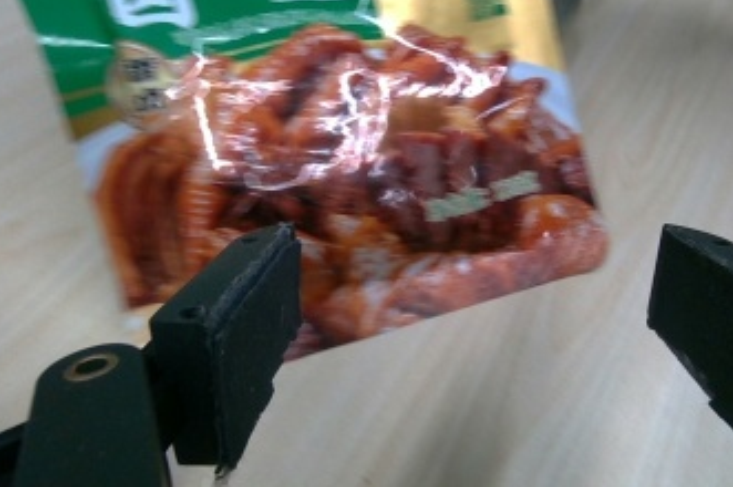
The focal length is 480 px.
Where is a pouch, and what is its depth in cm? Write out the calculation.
Position in the image: (353, 198)
Edge pixels: (84, 172), (561, 62)
Span in pixels = √((561 − 84)² + (172 − 62)²) = 490 px
Actual span ≈ 15.8 cm
Distance from the camera = focal length × actual span ÷ span in pixels = 480 × 15.8 ÷ 490 = 15.5 cm
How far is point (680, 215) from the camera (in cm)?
19.4
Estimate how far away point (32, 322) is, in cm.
15.6
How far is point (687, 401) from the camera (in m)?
0.15
